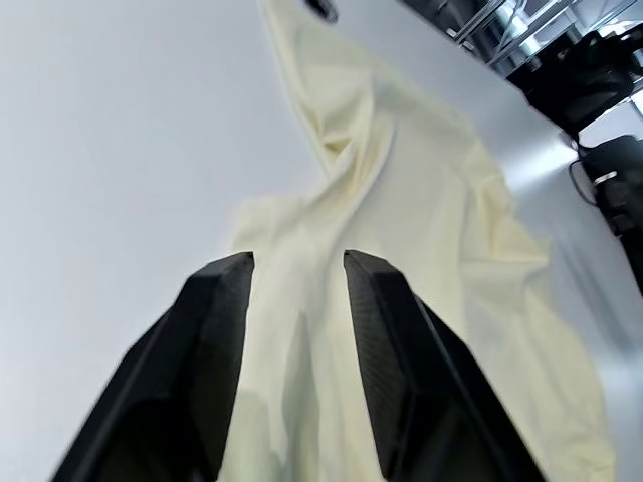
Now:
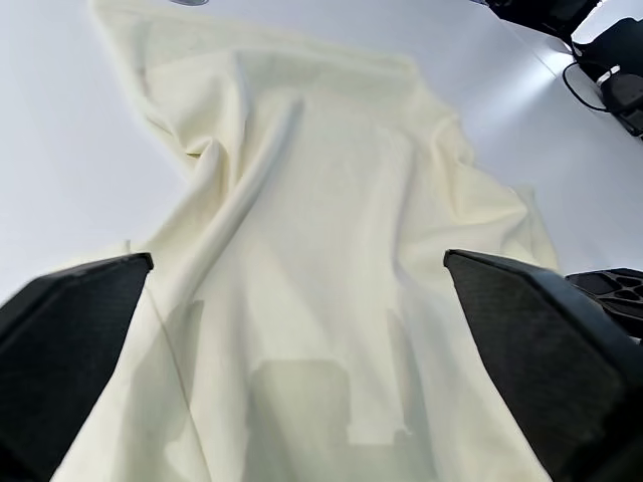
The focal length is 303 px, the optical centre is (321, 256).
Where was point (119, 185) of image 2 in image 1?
[283, 151]
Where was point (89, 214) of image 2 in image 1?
[266, 166]
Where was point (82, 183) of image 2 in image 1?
[261, 141]
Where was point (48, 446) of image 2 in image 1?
on the gripper
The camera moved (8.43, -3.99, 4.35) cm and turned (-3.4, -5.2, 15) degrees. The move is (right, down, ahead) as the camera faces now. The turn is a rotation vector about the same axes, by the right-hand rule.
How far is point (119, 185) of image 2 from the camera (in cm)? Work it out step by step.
Same point in image 1: (283, 151)
Lens distortion: small
Without the rotation = (283, 151) rotated by (3.4, 5.2, -15) degrees = (281, 142)
Shift in x = 281 - 119 = 162 px
Pixels from centre = 281 - 321 = -40 px
Depth = (focal length * move right - pixels from centre * move ahead) / shift = (303 * 8.43 - (-40) * 4.35) / 162 = (2554.29 - (-174)) / 162 = 2728.29 / 162 = 16.8 cm
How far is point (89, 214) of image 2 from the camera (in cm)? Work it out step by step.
Same point in image 1: (266, 166)
Lens distortion: small
Without the rotation = (266, 166) rotated by (3.4, 5.2, -15) degrees = (269, 162)
Shift in x = 269 - 89 = 180 px
Pixels from centre = 269 - 321 = -52 px
Depth = (focal length * move right - pixels from centre * move ahead) / shift = (303 * 8.43 - (-52) * 4.35) / 180 = (2554.29 - (-226.2)) / 180 = 2780.49 / 180 = 15.4 cm
